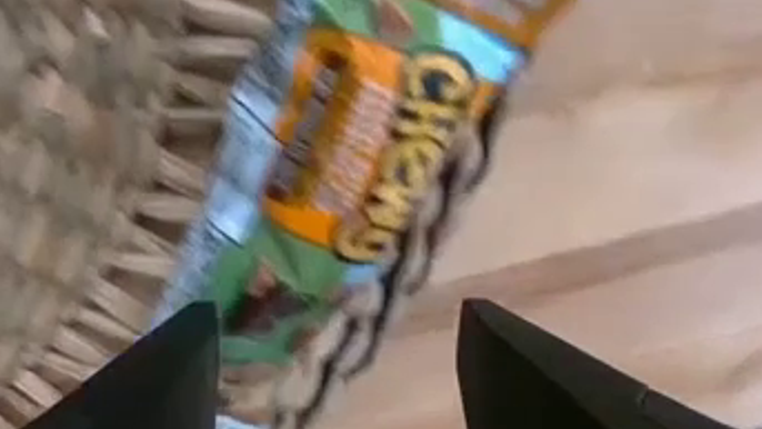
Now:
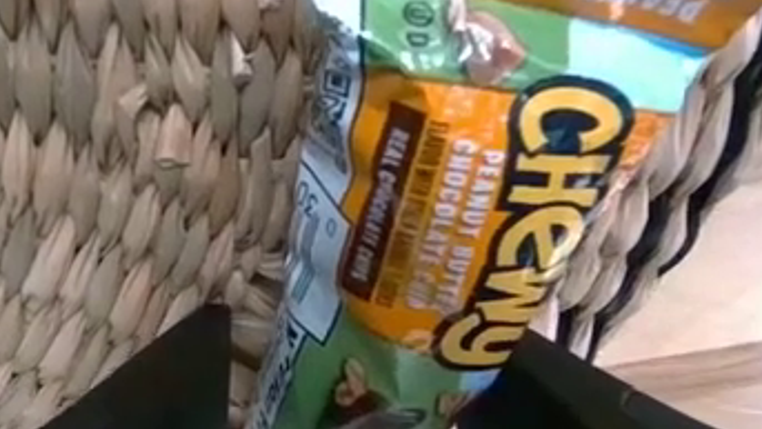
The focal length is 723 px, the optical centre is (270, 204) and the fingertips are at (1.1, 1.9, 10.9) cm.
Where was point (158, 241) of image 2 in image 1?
[50, 185]
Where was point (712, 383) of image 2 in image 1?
[536, 293]
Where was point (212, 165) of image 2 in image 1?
[86, 117]
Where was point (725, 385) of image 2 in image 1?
[549, 295]
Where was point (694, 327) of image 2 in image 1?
[506, 241]
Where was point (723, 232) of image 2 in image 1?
[513, 153]
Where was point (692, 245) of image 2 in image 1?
[485, 163]
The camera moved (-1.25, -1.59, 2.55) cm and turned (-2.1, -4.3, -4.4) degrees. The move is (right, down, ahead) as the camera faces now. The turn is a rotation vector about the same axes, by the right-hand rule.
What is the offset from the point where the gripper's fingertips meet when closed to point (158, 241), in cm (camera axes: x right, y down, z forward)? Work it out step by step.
Match in image 1: (50, 185)
Lens distortion: small
Without the rotation = (50, 185) rotated by (2.1, 4.3, 4.4) degrees = (111, 145)
Shift in y = 145 - 241 = -96 px
Pixels from centre = 145 - 204 = -59 px
Depth = (focal length * move down - pixels from centre * move ahead) / shift = (723 * (-1.59) - (-59) * 2.55) / (-96) = (-1149.57 - (-150.45)) / (-96) = -999.12 / (-96) = 10.4 cm
Right of the camera = (x - centre x) * depth / focal length = (158 - 270) * 10.4 / 723 = -1.6 cm
Down from the camera = (y - centre y) * depth / focal length = (241 - 204) * 10.4 / 723 = 0.5 cm
Offset = (right, down, depth) - fingertips = (-1.6, 0.5, 10.4) - (1.1, 1.9, 10.9) = (-2.7, -1.4, -0.5) cm
If I closed now, would that point be between the fingertips? maybe
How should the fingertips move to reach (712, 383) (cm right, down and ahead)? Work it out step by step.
Match in image 1: (536, 293)
Lens distortion: small
Without the rotation = (536, 293) rotated by (2.1, 4.3, 4.4) degrees = (591, 291)
Shift in x = 591 - 712 = -121 px
Pixels from centre = 591 - 270 = 321 px
Depth = (focal length * move right - pixels from centre * move ahead) / shift = (723 * (-1.25) - 321 * 2.55) / (-121) = (-903.75 - 818.55) / (-121) = -1722.3 / (-121) = 14.2 cm
Right of the camera = (x - centre x) * depth / focal length = (712 - 270) * 14.2 / 723 = 8.7 cm
Down from the camera = (y - centre y) * depth / focal length = (383 - 204) * 14.2 / 723 = 3.5 cm
Offset = (right, down, depth) - fingertips = (8.7, 3.5, 14.2) - (1.1, 1.9, 10.9) = (7.6, 1.6, 3.3) cm
If I closed now, would that point be between the fingertips? no
